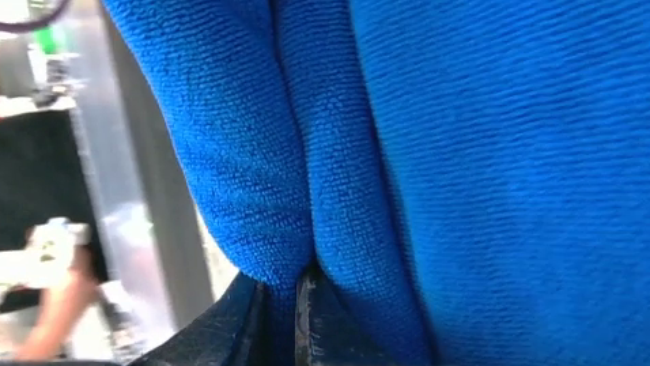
The estimated depth of the blue cloth at column 448, row 89 from the camera is 9.2 cm.
Relative to the gripper, the blue cloth at column 448, row 89 is on the right.
